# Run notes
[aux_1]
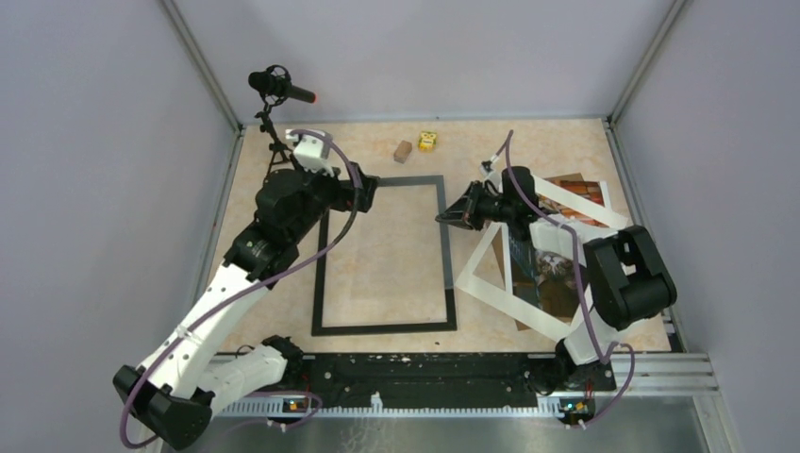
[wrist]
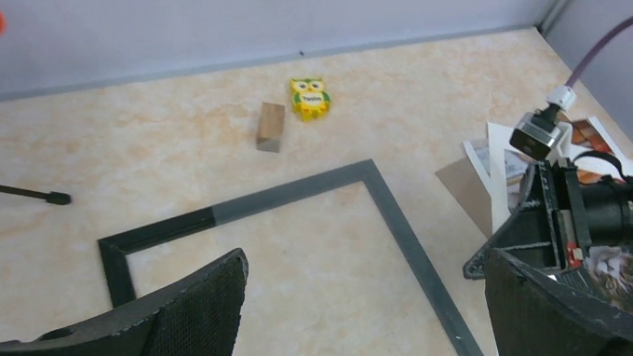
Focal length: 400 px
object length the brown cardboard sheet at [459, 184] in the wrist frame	99 mm.
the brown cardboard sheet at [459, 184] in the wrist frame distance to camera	581 mm.
